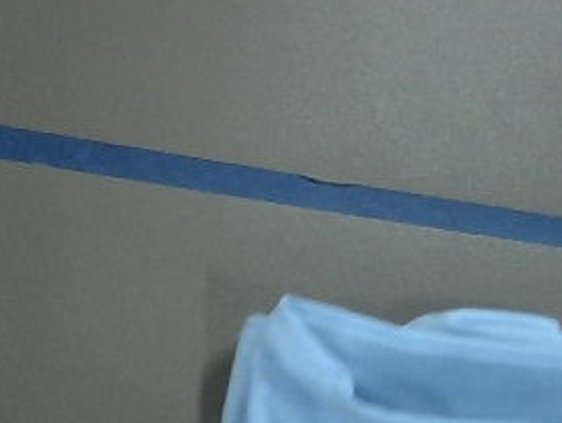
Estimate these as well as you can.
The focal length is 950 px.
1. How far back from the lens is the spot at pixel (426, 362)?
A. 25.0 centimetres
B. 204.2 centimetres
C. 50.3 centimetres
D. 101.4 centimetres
A. 25.0 centimetres
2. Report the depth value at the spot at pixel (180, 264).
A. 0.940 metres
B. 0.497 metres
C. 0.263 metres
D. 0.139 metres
C. 0.263 metres
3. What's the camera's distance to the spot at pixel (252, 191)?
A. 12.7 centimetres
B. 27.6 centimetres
B. 27.6 centimetres
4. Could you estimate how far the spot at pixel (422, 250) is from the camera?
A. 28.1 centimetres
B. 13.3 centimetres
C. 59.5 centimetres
A. 28.1 centimetres
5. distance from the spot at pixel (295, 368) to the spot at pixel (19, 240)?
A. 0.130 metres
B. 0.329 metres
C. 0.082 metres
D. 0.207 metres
C. 0.082 metres
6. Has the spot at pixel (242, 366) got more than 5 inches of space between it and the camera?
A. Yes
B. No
A. Yes
